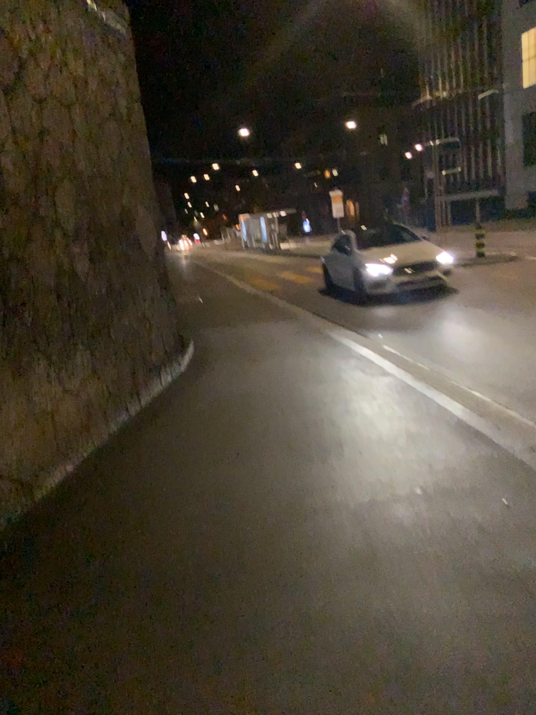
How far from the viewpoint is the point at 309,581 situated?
260 centimetres

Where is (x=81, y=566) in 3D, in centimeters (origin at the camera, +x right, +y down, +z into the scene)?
(-91, 106, 289)

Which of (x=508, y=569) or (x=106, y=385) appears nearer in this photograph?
(x=508, y=569)

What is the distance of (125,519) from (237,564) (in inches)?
34.3

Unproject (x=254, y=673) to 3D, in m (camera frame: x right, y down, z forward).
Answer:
(-0.04, 1.13, 2.08)

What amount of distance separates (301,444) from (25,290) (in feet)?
6.98

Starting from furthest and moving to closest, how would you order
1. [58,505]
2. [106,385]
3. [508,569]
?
[106,385], [58,505], [508,569]

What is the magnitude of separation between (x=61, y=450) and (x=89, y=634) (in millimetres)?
1787

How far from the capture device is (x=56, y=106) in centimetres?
434

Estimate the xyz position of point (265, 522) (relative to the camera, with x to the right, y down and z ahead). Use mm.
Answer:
(-8, 923, 3164)

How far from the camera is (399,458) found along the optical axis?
3.86 meters

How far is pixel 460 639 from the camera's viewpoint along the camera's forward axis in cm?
216

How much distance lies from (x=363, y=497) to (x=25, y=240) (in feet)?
8.54

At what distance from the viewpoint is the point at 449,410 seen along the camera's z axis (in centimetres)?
464

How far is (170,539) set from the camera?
3.08 metres

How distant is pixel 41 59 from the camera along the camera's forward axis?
4.17m

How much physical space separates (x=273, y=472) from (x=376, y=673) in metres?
1.86

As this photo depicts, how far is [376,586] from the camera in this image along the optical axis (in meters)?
2.52

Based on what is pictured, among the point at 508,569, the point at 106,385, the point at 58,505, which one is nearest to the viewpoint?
the point at 508,569

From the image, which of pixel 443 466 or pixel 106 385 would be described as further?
pixel 106 385

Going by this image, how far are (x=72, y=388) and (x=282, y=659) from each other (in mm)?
2672

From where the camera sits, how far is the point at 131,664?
85.9 inches
